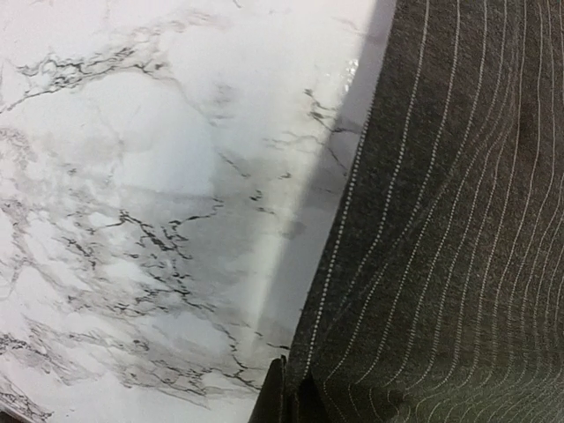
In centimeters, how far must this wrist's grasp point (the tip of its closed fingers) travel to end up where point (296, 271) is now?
4.0

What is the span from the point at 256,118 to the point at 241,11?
0.05m

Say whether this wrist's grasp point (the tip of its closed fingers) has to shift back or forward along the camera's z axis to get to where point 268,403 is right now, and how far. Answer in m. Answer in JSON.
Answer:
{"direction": "back", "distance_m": 0.028}

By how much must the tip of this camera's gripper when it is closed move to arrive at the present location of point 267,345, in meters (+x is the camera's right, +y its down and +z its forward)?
(-0.010, 0.002, 0.026)

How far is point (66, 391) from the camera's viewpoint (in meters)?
0.12

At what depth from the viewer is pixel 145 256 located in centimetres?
11.5

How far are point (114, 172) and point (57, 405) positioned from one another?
0.508 ft

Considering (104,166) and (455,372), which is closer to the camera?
(104,166)

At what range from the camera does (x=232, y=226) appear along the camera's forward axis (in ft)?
0.38

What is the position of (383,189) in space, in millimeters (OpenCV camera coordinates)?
(40, -12, 118)

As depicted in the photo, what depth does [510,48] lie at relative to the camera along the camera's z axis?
115 millimetres

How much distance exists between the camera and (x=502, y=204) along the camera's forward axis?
12.7 cm

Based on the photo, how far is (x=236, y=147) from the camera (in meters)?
0.11

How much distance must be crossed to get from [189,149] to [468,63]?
13.8cm

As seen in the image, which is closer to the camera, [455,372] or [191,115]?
[191,115]

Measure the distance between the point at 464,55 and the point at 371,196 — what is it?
0.295ft

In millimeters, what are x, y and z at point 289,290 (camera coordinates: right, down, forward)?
(1, 29, 118)

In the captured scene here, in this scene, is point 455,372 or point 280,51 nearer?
point 280,51

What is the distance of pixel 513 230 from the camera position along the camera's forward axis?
0.13m

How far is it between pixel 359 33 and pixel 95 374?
0.691 feet

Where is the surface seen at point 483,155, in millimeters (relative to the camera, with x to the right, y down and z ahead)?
(96, -30, 123)

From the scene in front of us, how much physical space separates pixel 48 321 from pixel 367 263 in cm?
16.6

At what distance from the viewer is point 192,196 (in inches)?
4.47

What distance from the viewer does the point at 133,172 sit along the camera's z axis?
0.11 meters

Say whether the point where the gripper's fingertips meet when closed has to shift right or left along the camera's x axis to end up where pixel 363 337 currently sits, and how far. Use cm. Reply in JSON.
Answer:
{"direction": "right", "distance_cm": 3.4}
